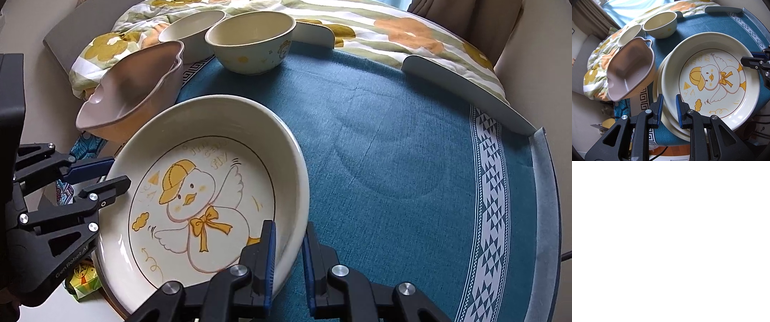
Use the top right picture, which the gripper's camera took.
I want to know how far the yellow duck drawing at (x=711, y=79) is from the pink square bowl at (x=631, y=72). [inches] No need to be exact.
Approximately 8 inches.

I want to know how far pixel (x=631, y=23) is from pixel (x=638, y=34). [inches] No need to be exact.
Approximately 34 inches.

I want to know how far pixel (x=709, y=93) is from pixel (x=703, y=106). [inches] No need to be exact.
Approximately 1 inch.

